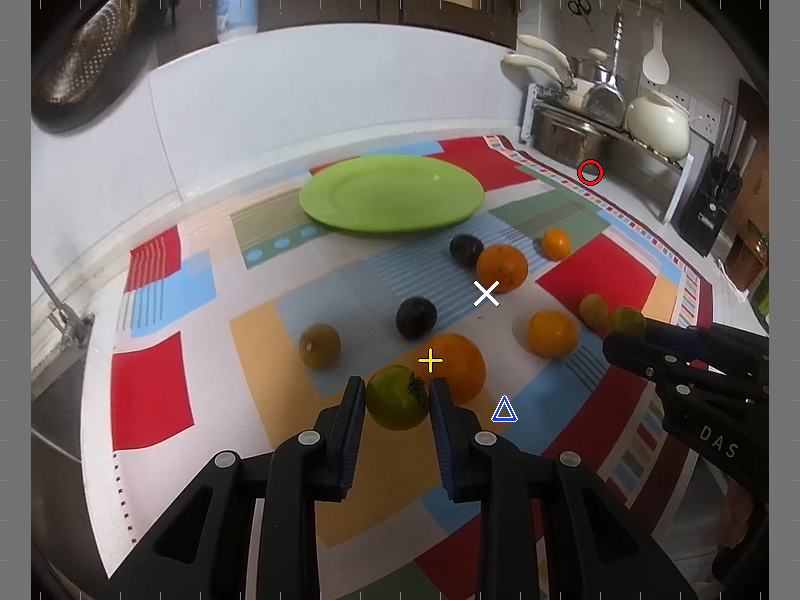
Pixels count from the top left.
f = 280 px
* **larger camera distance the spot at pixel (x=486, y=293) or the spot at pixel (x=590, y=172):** The spot at pixel (x=590, y=172)
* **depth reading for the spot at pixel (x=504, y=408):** 15.5 cm
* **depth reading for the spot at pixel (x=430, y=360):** 14.2 cm
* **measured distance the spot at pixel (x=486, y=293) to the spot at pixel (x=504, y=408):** 9.6 cm
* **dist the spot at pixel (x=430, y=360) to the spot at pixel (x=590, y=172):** 61.9 cm
